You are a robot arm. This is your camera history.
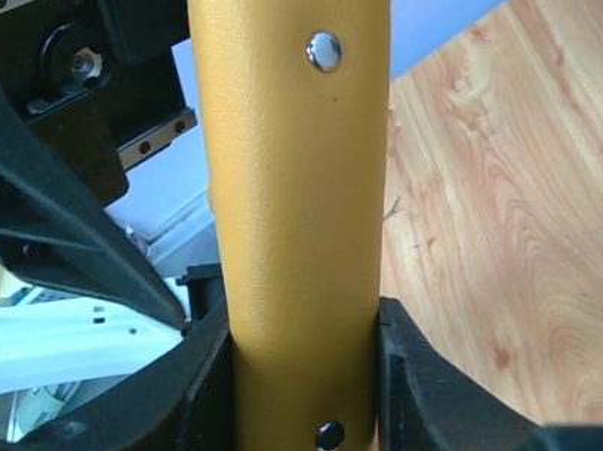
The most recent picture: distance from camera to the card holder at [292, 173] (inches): 4.0
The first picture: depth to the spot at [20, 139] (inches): 7.9
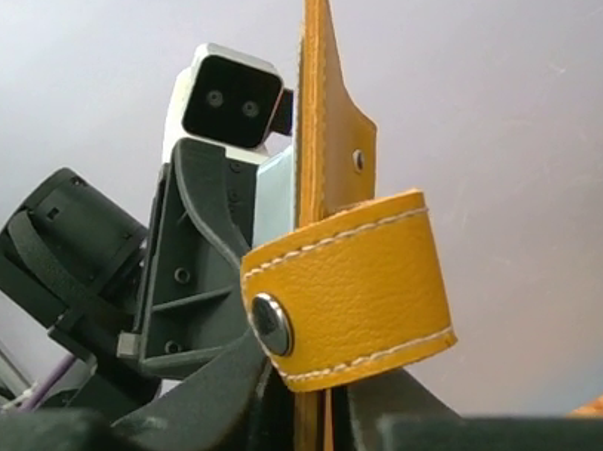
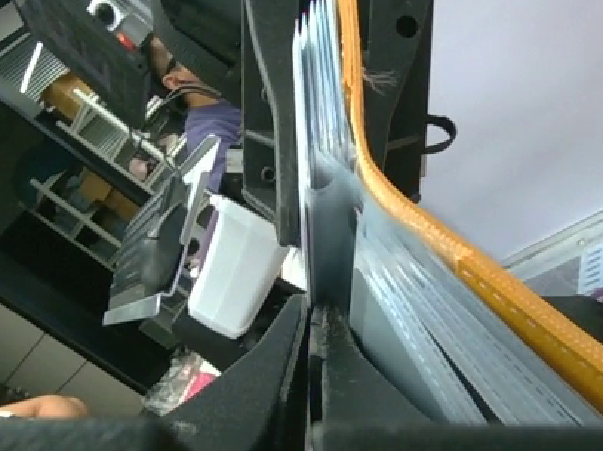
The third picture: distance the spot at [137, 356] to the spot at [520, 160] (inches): 150.3
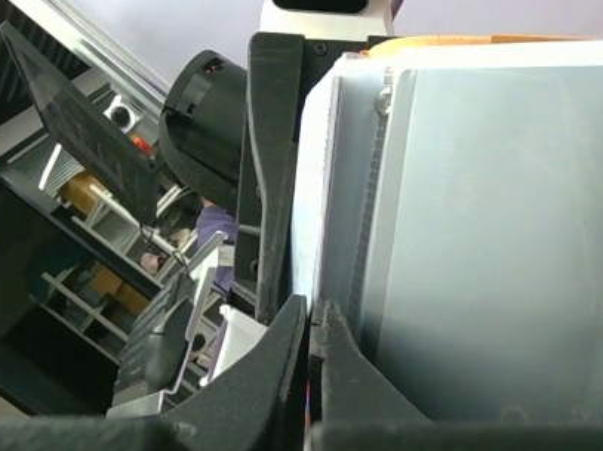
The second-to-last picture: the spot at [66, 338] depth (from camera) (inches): 156.2
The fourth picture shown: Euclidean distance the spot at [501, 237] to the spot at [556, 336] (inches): 0.8
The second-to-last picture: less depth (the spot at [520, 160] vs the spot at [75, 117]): spot at [520, 160]
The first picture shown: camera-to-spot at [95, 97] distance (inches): 9.8
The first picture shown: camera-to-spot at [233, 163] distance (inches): 4.0
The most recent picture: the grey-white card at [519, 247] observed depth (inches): 4.6
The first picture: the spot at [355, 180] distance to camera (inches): 4.2
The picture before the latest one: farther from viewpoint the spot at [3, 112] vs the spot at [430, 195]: spot at [3, 112]
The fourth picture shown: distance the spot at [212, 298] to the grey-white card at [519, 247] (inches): 22.7
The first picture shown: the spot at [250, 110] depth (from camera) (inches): 3.9
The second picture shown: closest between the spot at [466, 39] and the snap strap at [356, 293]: snap strap at [356, 293]
